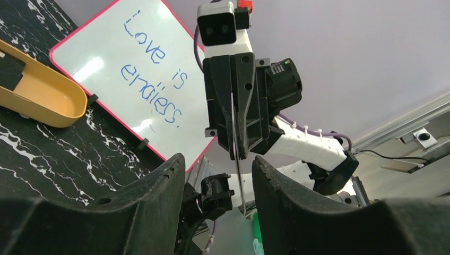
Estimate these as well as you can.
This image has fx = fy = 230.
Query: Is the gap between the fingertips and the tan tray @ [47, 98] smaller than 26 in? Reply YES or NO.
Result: YES
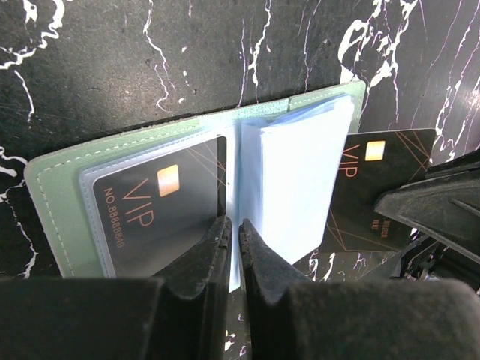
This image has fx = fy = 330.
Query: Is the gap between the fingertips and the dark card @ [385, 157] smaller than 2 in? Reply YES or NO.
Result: NO
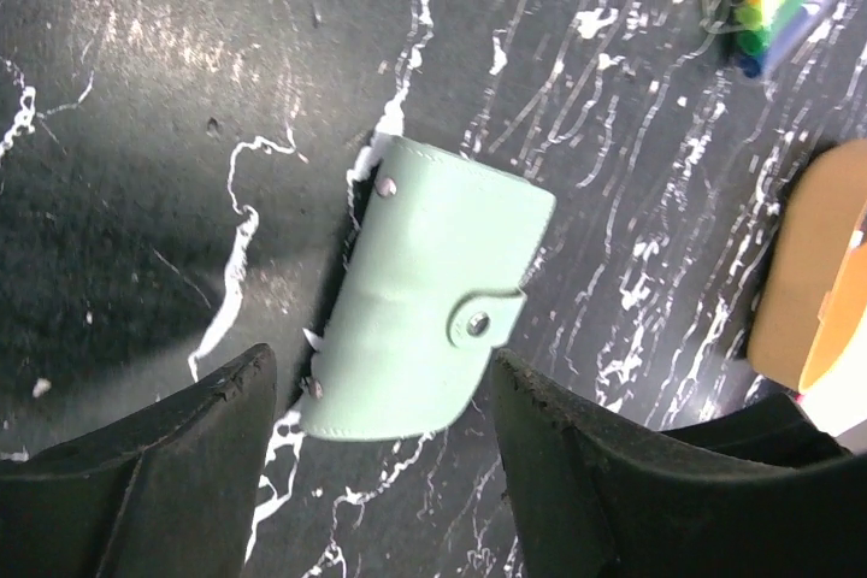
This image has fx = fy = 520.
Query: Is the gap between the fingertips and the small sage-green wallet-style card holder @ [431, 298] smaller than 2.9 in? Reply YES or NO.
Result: YES
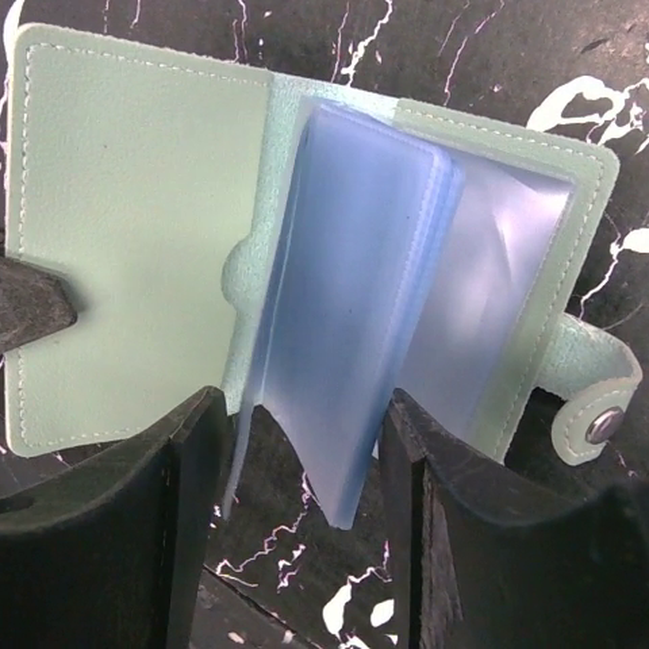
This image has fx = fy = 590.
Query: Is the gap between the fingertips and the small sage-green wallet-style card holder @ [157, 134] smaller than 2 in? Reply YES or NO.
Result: NO
